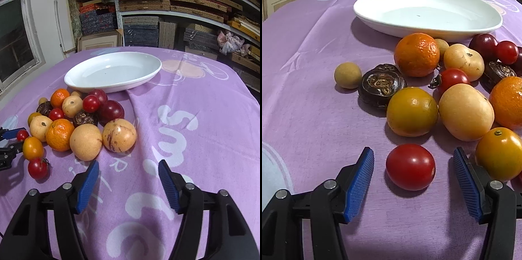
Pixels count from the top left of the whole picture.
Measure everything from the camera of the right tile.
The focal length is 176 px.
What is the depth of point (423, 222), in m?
0.097
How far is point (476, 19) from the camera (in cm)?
28.8
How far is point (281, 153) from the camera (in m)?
0.118
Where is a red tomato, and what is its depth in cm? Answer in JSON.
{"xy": [410, 166], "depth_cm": 9.5}
